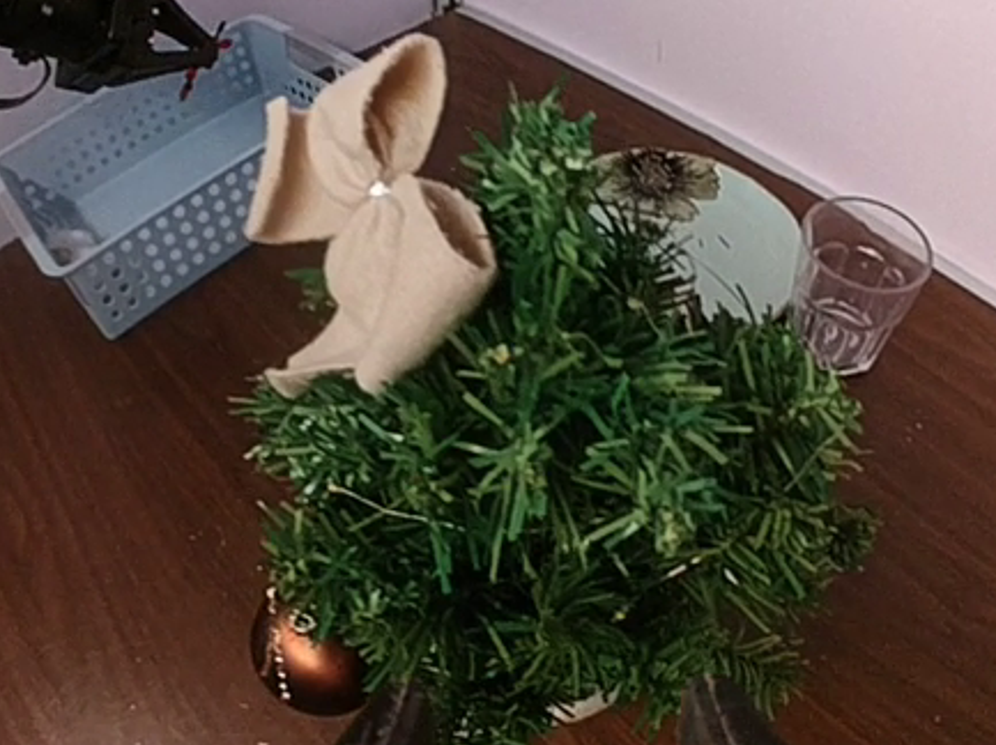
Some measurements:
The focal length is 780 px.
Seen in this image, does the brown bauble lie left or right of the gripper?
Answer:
Left.
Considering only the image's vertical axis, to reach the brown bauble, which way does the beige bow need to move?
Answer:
Down.
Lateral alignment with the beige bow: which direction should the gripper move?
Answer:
Left.
